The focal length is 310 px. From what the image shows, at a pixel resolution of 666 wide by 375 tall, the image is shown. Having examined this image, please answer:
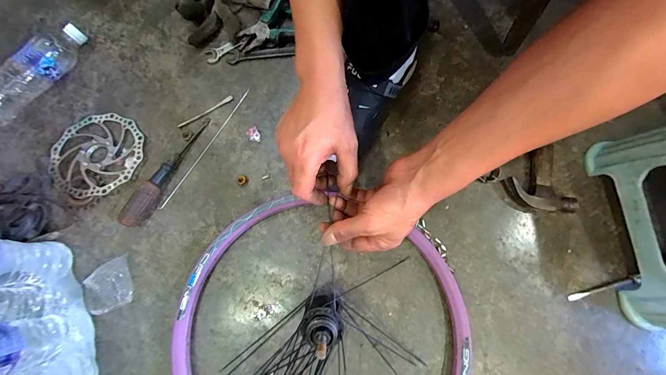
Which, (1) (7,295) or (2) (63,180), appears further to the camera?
(2) (63,180)

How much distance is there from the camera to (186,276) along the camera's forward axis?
0.49 meters

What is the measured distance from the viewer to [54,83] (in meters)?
0.56

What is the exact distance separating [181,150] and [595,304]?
69.9cm

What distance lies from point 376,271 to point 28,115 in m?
0.66

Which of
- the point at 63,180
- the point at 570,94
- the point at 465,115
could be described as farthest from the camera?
the point at 63,180

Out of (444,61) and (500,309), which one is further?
(444,61)

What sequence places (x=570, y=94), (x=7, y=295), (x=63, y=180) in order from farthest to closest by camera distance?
(x=63, y=180) → (x=7, y=295) → (x=570, y=94)

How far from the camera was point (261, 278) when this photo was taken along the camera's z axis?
48.7 centimetres

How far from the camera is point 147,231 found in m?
0.50

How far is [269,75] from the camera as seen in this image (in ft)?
1.84

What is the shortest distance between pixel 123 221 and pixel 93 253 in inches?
3.31

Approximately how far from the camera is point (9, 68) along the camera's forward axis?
0.52 m

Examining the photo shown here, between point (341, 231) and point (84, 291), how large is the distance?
16.62 inches

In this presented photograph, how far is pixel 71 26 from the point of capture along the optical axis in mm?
547

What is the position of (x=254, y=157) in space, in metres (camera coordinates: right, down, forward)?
(-0.133, -0.051, 0.528)

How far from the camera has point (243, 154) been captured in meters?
0.53

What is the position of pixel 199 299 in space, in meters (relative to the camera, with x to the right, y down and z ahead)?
(-0.203, 0.170, 0.472)

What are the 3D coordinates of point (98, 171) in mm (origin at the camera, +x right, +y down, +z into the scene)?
(-389, -26, 517)

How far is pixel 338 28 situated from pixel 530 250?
1.403ft

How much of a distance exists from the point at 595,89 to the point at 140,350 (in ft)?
2.02

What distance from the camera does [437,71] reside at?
55.0 cm
